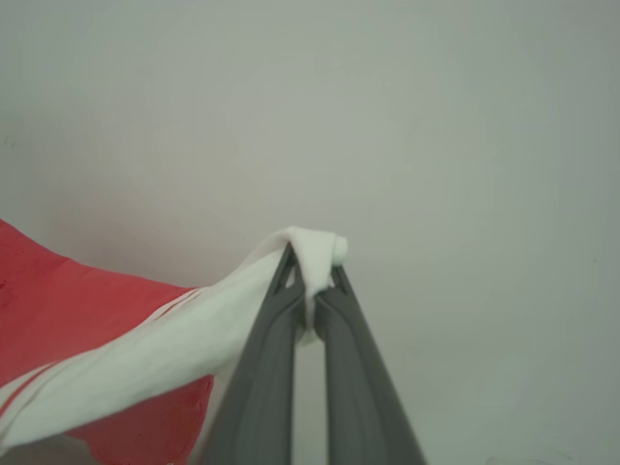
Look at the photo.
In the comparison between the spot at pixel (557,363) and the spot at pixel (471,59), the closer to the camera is the spot at pixel (471,59).
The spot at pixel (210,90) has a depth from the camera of 0.310 meters.
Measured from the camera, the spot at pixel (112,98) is 0.326 meters away.
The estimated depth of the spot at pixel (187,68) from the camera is 0.306 meters.
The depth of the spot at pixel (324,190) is 0.324 meters.
